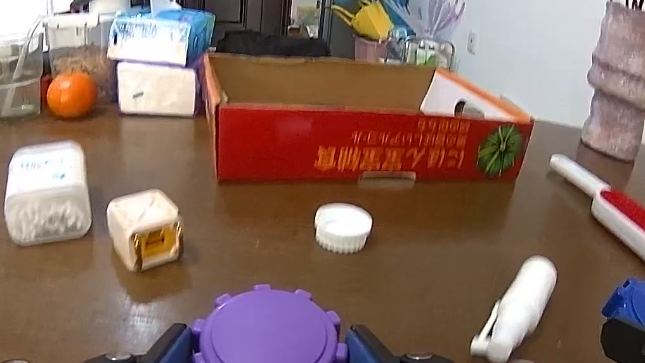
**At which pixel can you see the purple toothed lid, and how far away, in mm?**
(267, 355), 135 mm

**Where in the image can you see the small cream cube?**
(145, 228)

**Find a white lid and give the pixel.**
(344, 228)

